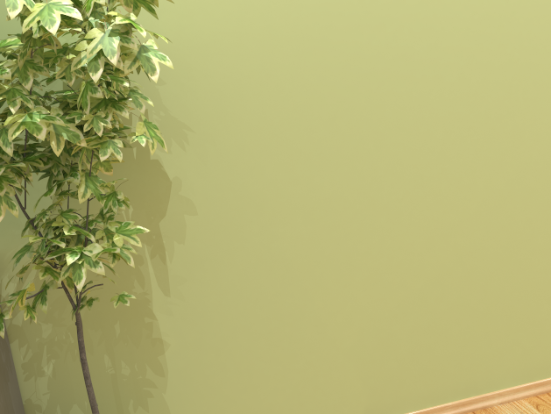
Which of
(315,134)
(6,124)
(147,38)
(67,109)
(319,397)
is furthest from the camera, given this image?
(319,397)

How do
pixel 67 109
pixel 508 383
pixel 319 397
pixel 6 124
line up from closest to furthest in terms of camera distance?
pixel 6 124 < pixel 67 109 < pixel 319 397 < pixel 508 383

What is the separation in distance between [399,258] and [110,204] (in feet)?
3.89

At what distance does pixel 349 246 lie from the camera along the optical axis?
279 cm

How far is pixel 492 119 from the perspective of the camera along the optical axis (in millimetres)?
2829

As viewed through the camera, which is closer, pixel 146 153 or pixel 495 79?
pixel 146 153

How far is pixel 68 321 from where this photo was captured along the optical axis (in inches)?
102

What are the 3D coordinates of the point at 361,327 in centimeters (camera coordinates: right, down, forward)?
(31, 44, 286)

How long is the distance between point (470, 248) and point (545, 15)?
870 millimetres

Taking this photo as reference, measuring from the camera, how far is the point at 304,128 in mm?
2655

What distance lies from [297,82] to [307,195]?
39 cm

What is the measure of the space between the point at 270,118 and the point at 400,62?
496mm

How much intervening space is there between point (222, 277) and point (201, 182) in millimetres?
346

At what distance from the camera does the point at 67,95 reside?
212 cm

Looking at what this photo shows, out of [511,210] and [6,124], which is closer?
[6,124]

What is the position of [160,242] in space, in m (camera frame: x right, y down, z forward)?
(-0.39, 0.12, 2.61)

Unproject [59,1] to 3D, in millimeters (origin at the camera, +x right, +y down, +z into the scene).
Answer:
(-519, -493, 1821)

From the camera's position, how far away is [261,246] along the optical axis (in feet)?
8.86

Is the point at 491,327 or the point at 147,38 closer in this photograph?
the point at 147,38

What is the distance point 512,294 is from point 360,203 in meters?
0.72

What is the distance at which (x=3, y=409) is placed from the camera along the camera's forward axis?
2.19 metres

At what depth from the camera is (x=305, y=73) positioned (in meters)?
2.62

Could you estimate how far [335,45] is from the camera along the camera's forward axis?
262cm
